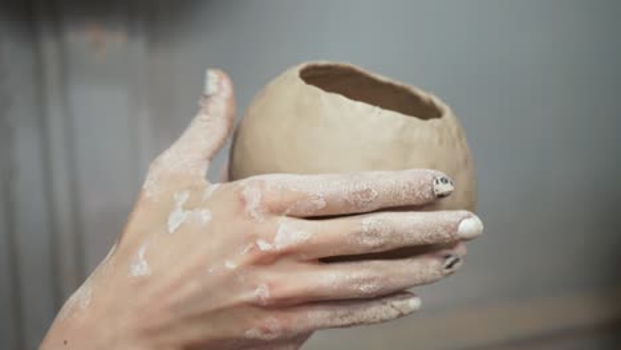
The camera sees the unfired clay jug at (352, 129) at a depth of 0.44 m.
